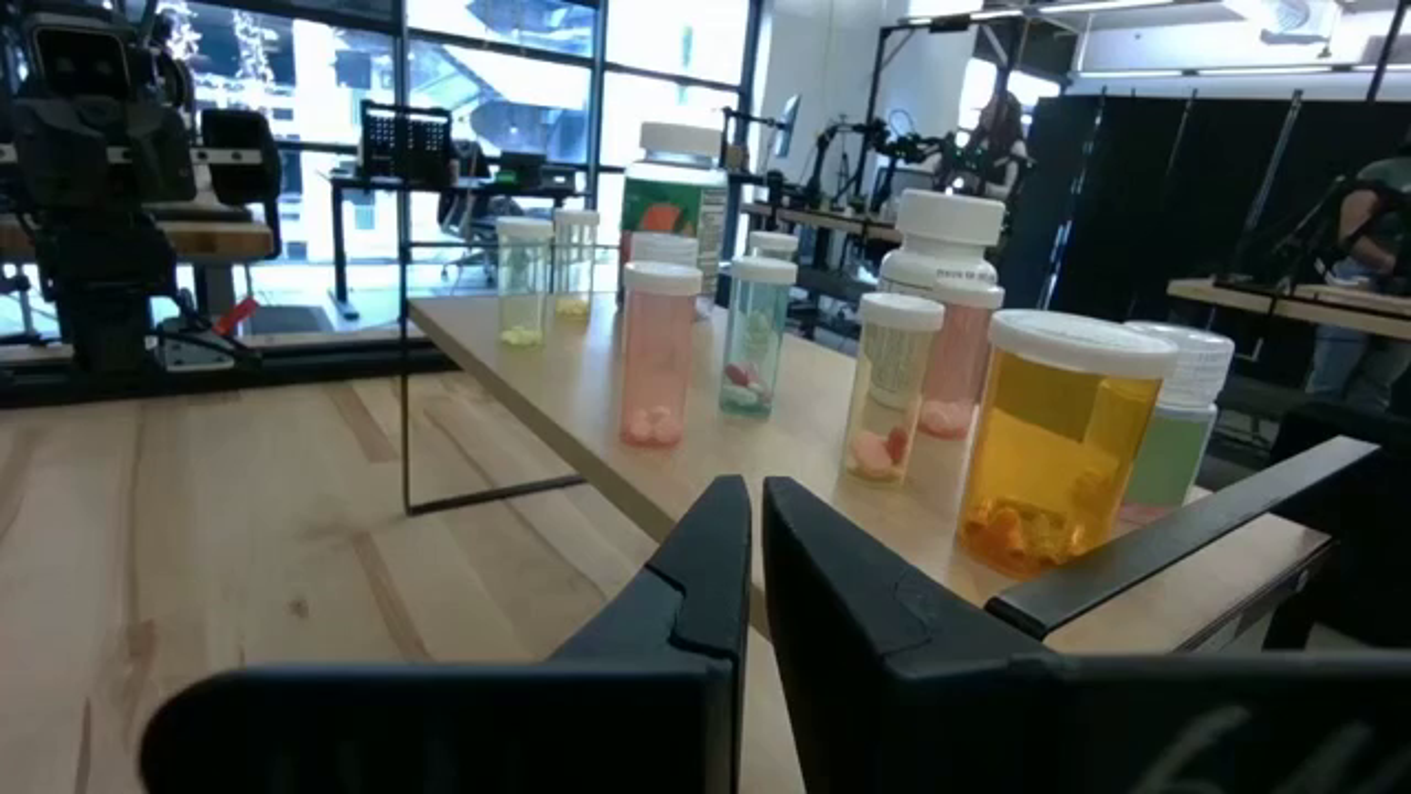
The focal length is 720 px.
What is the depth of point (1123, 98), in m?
4.339
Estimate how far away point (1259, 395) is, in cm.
234.8
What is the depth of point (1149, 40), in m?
4.284
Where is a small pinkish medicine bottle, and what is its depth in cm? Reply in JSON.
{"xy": [664, 285], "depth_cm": 22.9}
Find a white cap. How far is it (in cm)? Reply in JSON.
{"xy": [1074, 342], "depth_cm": 16.8}
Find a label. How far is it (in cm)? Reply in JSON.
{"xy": [669, 208], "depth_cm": 41.2}
